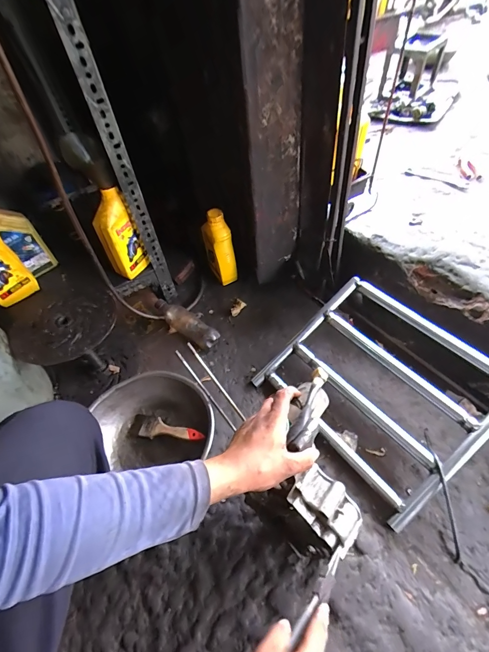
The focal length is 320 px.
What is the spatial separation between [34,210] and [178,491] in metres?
1.067

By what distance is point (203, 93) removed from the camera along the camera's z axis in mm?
801

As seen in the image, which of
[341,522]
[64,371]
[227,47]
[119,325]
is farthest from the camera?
[119,325]

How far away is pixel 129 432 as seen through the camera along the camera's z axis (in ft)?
2.402

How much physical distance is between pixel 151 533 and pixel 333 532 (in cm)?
27.3

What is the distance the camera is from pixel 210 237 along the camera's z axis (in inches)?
33.96

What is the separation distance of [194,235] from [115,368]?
794 millimetres

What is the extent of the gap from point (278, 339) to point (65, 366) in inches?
21.80

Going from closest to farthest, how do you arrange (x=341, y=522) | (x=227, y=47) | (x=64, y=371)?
(x=341, y=522) < (x=227, y=47) < (x=64, y=371)

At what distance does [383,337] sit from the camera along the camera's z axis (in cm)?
87.7

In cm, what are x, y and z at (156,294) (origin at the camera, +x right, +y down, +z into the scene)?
(-27.4, -9.8, 101.2)

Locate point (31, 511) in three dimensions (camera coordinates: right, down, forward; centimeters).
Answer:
(-18.0, 15.6, 27.1)

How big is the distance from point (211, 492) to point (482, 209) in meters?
1.030

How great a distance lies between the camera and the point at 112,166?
65.1 cm

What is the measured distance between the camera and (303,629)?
35.8cm

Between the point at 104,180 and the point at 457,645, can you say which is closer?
the point at 457,645

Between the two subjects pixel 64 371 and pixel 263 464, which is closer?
pixel 263 464

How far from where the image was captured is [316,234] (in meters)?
0.832

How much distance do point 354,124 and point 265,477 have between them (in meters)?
0.623

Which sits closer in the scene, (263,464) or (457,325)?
(263,464)

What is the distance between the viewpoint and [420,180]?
3.354ft

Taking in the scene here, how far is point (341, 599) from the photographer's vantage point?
1.752ft

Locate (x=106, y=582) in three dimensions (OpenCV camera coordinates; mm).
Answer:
(-246, 458, 575)
